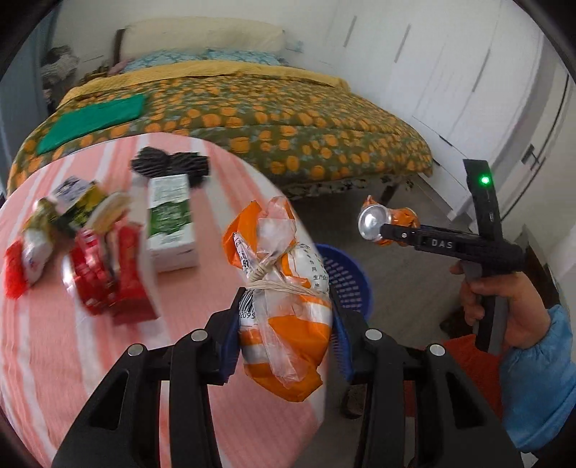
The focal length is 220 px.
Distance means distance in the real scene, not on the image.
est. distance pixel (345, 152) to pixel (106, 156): 66.7 cm
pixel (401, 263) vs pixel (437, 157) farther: pixel (437, 157)
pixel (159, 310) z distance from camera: 17.5 cm
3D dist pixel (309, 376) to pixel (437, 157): 200.1 cm
